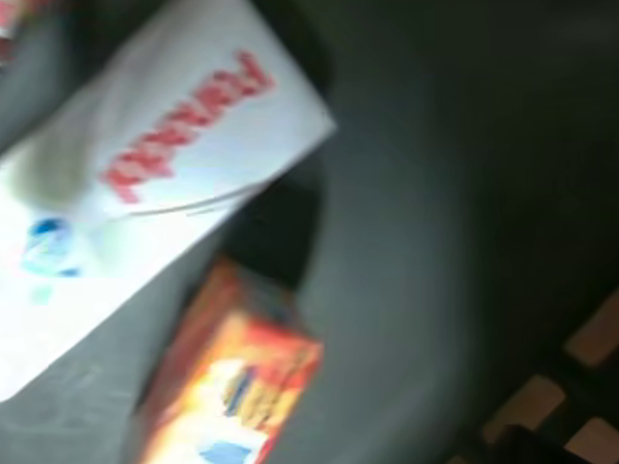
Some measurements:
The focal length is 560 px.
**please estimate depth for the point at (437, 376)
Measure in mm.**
193 mm

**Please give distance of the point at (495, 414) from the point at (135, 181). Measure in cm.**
13.3 cm

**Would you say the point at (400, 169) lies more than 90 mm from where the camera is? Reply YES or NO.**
YES

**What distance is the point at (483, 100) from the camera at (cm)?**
17.7 cm

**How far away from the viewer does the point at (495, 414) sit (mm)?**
185 mm

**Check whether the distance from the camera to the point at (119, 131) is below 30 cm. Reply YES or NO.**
YES

